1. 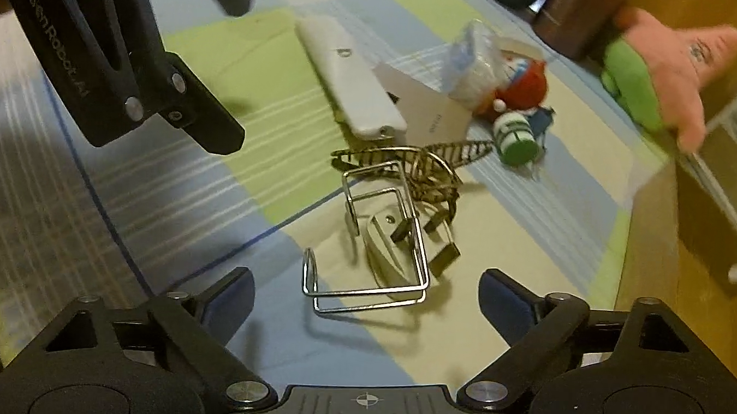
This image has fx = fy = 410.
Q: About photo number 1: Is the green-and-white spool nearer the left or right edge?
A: right
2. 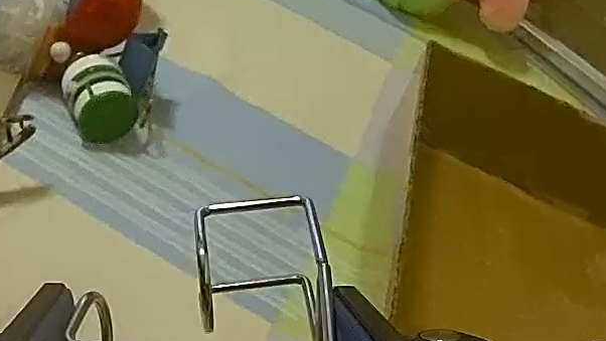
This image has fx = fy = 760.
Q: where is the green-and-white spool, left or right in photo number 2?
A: left
